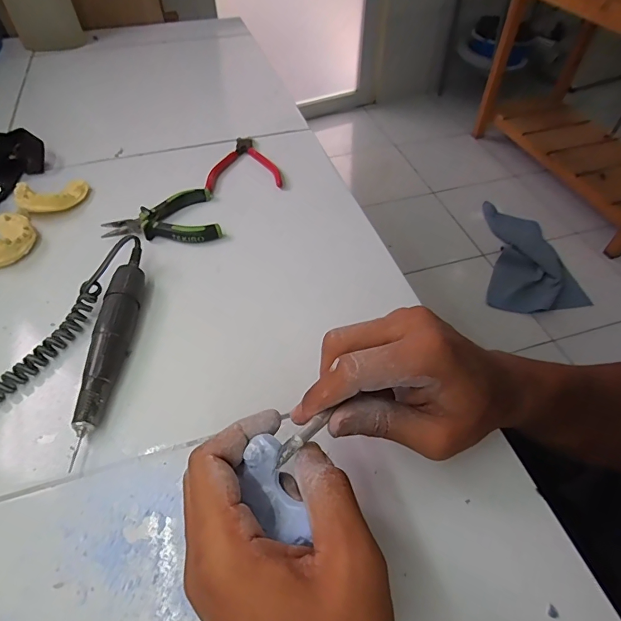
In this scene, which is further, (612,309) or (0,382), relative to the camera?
(612,309)

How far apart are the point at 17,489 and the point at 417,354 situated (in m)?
0.27

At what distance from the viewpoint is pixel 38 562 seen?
248mm

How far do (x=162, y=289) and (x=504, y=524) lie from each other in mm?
324

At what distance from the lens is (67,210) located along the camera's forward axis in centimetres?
44.8

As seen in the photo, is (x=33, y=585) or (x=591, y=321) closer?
(x=33, y=585)

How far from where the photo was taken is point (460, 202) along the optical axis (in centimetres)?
168.7

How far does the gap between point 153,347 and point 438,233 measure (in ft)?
4.30

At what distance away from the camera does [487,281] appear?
4.480 ft

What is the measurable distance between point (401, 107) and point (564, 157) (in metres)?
0.94

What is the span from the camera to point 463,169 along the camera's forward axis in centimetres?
167.6

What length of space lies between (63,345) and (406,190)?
1.62 meters

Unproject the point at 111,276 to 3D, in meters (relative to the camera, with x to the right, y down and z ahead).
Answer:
(-0.172, -0.029, 0.360)

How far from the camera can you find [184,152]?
542 mm

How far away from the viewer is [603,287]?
4.175 ft

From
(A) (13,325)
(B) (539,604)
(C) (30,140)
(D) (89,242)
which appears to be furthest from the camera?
(C) (30,140)

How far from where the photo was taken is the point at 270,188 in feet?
1.56

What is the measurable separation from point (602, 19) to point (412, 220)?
2.424ft

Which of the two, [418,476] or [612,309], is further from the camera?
[612,309]

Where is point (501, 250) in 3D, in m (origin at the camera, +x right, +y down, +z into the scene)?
(0.645, -0.202, 1.399)

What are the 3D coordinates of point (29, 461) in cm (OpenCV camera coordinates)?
(-19.4, 10.4, 28.7)

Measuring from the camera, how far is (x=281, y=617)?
164 mm

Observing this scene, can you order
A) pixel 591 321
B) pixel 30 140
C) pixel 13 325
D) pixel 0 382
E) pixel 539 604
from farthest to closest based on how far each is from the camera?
pixel 591 321 → pixel 30 140 → pixel 13 325 → pixel 0 382 → pixel 539 604
